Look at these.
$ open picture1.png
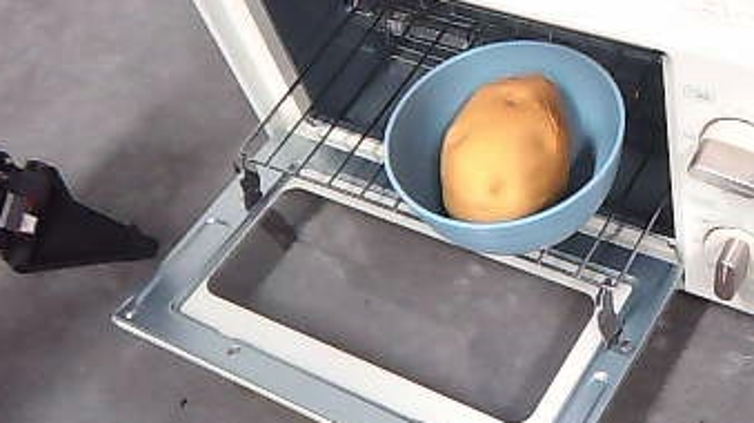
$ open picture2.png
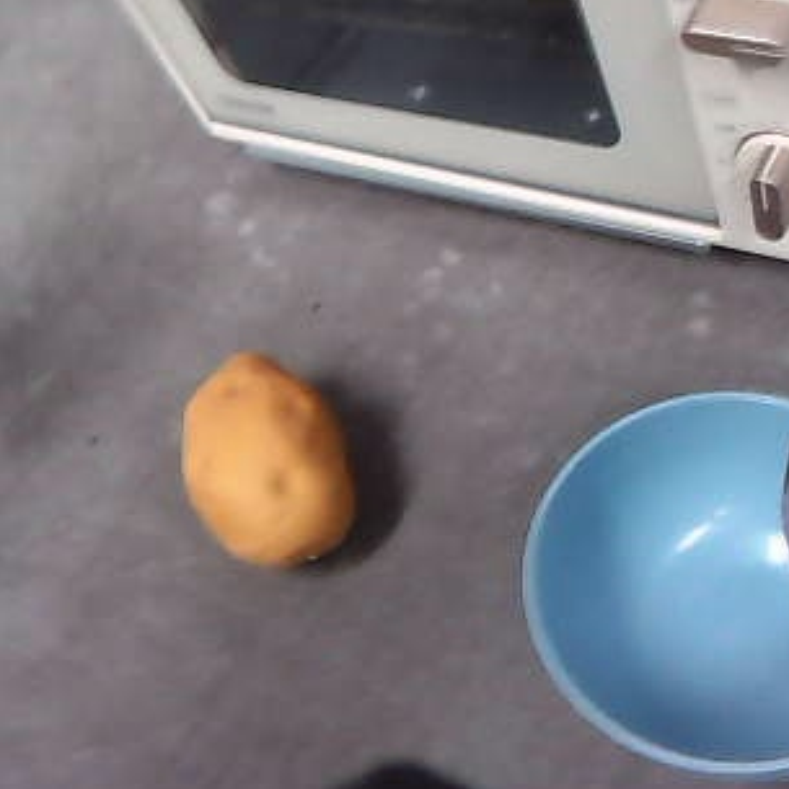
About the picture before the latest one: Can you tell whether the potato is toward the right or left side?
right
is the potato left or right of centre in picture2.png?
left
